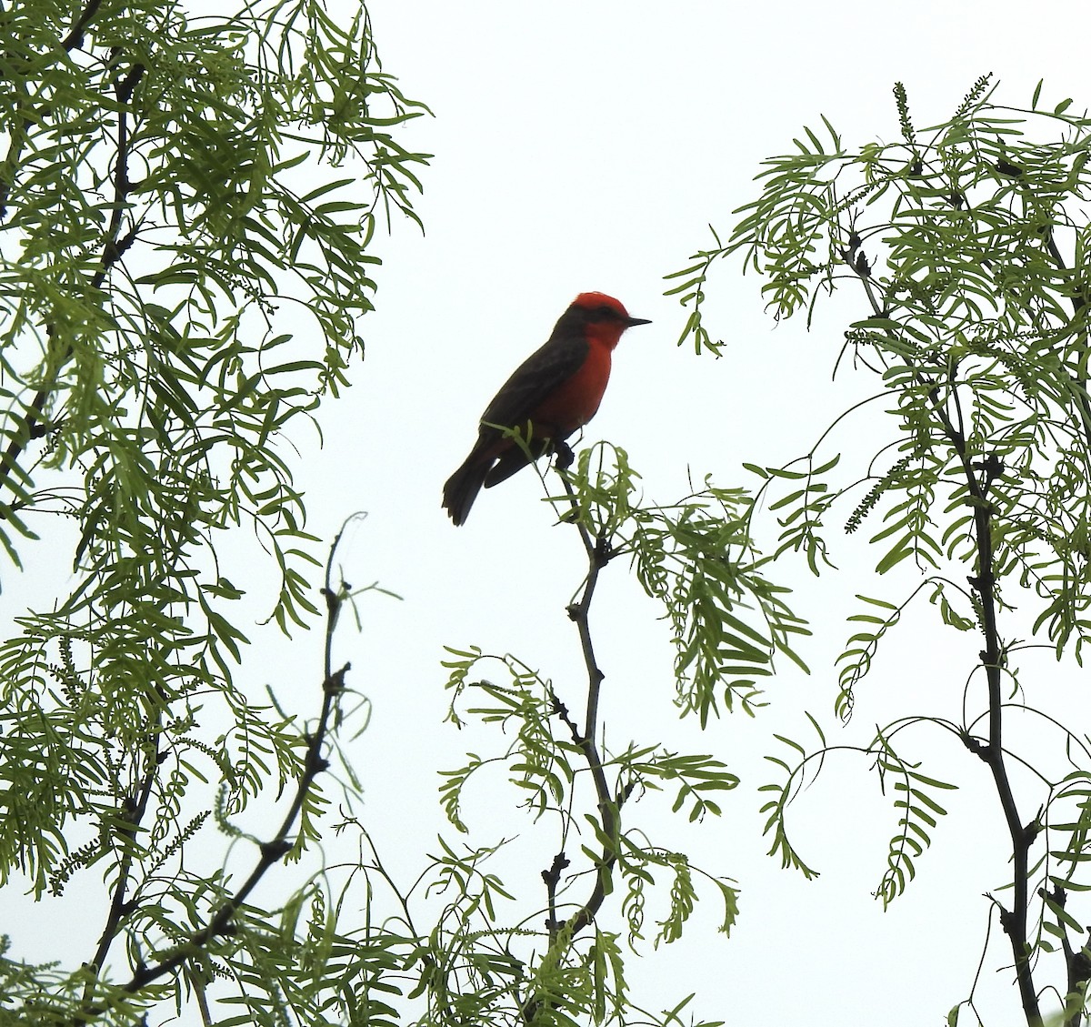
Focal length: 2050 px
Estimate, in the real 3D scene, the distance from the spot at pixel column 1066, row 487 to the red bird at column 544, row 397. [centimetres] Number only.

32.8

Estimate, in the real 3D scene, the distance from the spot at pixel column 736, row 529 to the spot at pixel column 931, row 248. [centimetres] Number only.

11.7

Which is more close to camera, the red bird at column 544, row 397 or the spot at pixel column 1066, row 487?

spot at pixel column 1066, row 487

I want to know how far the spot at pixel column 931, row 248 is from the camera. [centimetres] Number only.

68.1

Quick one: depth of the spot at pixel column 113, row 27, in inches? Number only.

27.3

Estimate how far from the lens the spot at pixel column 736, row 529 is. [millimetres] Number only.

657

